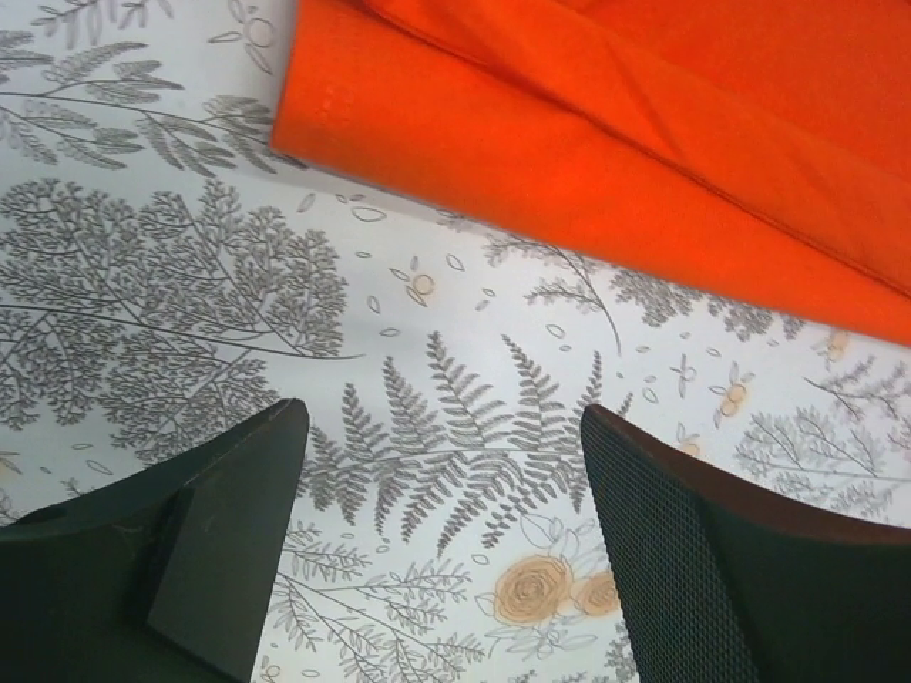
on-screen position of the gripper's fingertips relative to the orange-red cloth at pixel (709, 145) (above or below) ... Below
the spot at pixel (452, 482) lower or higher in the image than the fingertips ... Lower
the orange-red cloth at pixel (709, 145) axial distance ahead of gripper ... 0.103 meters
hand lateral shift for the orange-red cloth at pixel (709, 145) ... Right by 0.096 meters
